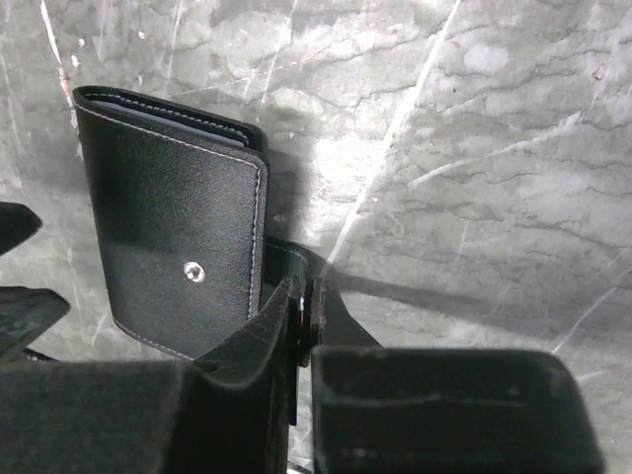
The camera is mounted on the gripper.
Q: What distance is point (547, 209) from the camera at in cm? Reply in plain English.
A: Approximately 11.4 cm.
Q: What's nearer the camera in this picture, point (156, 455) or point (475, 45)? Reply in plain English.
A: It's point (156, 455).
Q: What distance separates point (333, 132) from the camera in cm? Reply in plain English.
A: Maybe 13.0 cm.
